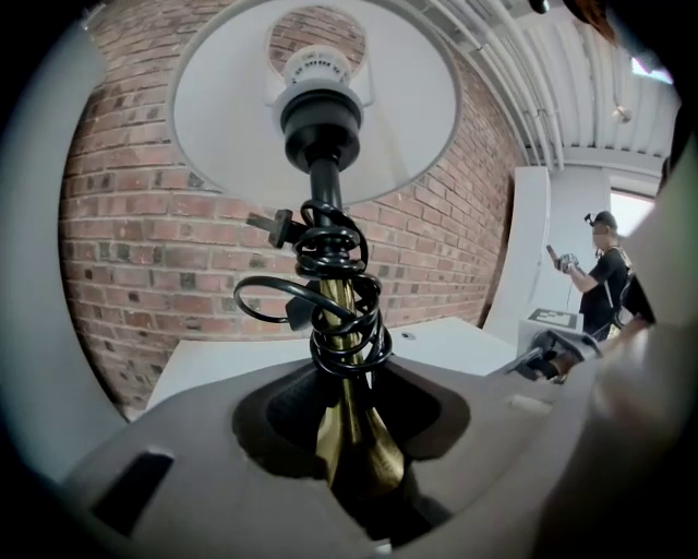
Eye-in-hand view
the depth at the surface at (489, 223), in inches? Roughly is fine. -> 33 inches.
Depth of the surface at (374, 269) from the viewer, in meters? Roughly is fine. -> 0.52 meters.
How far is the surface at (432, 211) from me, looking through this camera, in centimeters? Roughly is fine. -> 57 centimeters.
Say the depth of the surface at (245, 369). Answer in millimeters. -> 310 millimeters.
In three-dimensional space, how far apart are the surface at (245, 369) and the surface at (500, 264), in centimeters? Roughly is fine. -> 173 centimeters.
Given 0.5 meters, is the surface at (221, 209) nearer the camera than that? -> Yes.
